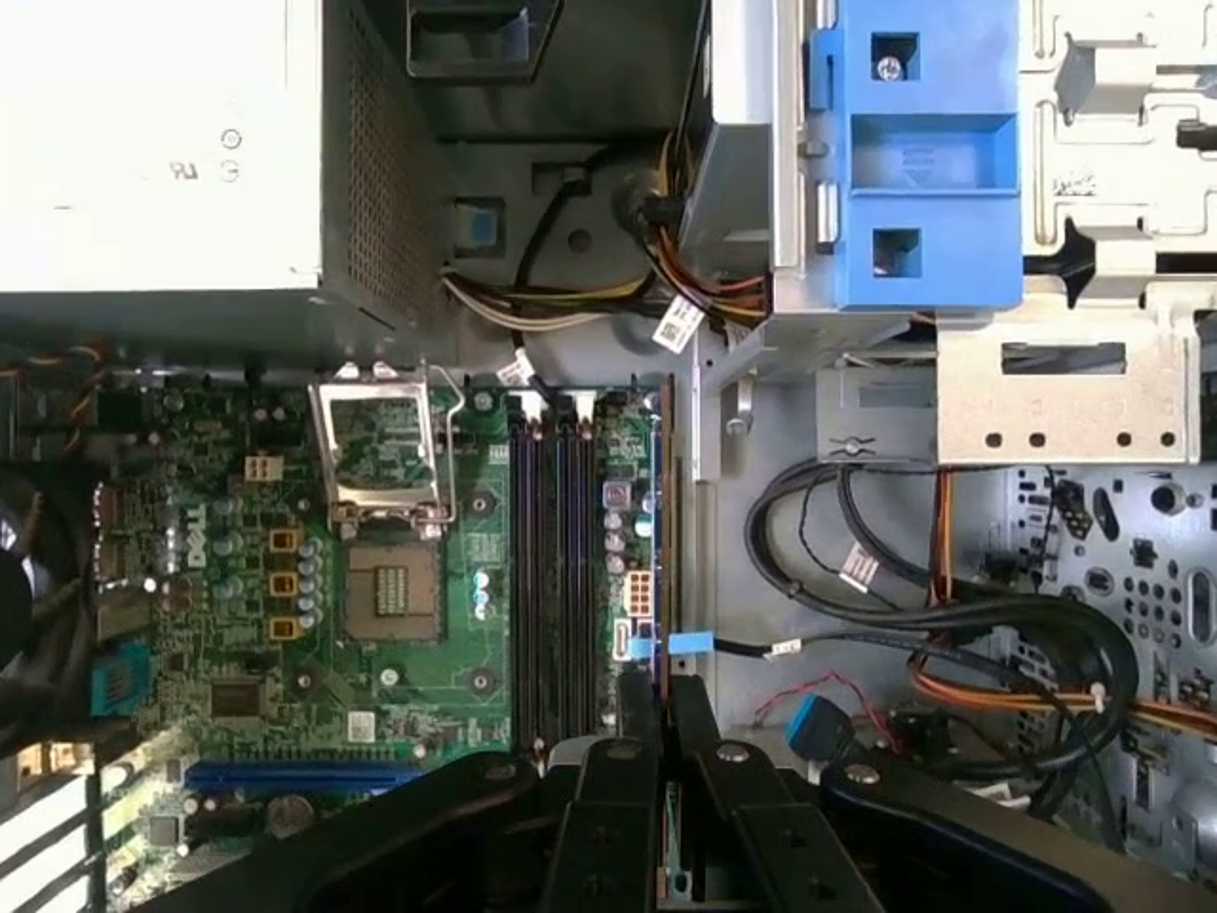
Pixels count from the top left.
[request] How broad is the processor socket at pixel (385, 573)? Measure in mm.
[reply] ~39 mm.
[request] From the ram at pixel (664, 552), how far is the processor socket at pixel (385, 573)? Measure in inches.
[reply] ~4.6 in.
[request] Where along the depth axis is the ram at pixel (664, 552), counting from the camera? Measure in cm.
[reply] ~31.3 cm.
